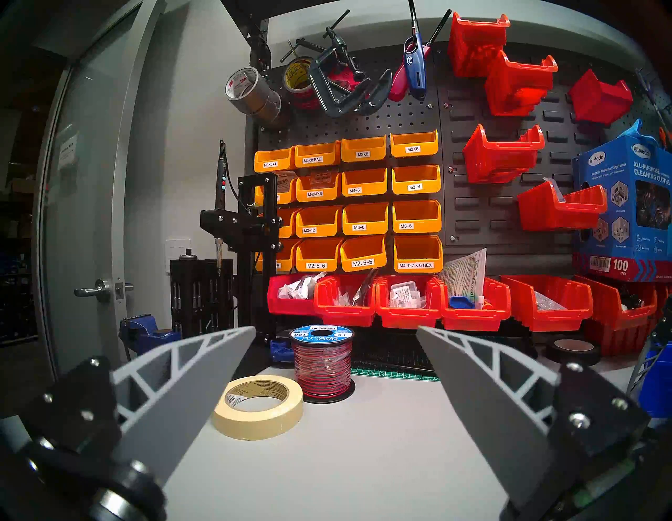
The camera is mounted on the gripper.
> Determine whether pixel (426, 497) is positioned farther from the camera than pixel (155, 74).
No.
> Determine whether pixel (537, 232) is positioned farther from the camera than pixel (121, 306).
No.
> Determine whether pixel (293, 36) is positioned farther from the camera than pixel (173, 174).
No.
> distance from camera to pixel (393, 31)? Tell me briefly.
Looks like 66.0 cm.
> Now find how far pixel (537, 232) is from pixel (293, 36). Tell me briefly.
Best guess: 92.3 cm.
> Let me check the distance from pixel (155, 74) to pixel (121, 306). Tell me briefly.
Estimated: 96.8 cm.
